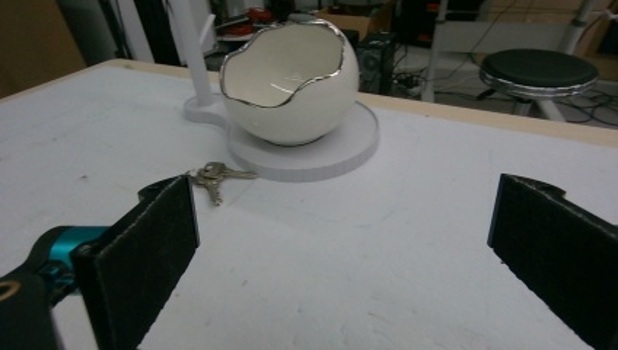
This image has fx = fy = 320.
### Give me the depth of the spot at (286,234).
24.9 cm.

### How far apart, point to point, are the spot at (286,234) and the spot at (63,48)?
190.5 cm.

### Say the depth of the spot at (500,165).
30.4 cm.

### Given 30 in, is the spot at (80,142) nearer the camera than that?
Yes.

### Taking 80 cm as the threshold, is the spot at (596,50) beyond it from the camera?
Yes.

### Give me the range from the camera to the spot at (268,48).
34.2 cm.

